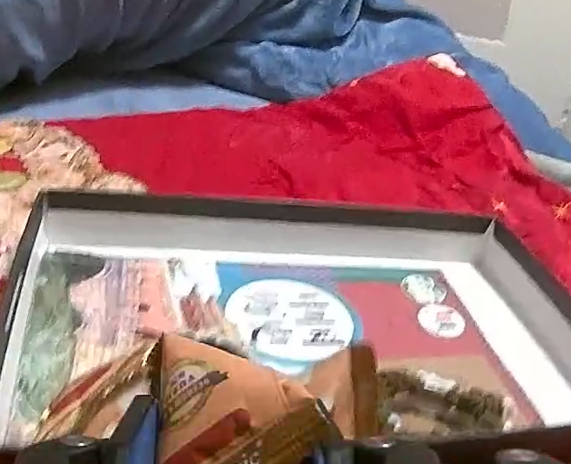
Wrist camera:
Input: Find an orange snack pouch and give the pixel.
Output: (226, 391)
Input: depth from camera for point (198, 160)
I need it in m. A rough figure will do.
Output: 0.57m.
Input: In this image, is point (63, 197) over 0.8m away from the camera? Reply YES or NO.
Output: NO.
